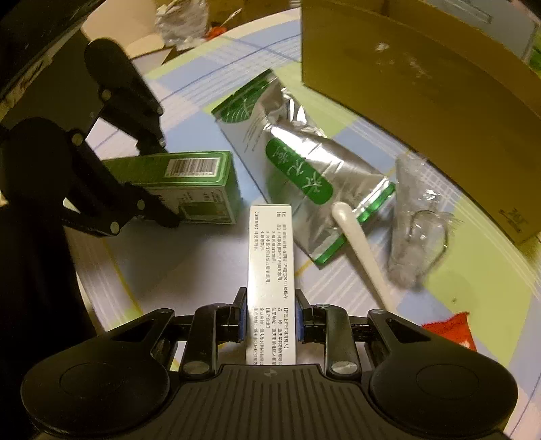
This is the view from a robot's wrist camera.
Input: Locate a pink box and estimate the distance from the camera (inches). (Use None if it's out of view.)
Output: None
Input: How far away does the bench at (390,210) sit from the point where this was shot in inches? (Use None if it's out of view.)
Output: None
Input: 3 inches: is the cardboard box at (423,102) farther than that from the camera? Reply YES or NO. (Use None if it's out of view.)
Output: YES
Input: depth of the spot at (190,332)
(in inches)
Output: 2.8 inches
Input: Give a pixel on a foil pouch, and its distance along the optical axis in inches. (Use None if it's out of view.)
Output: (304,169), 6.9 inches
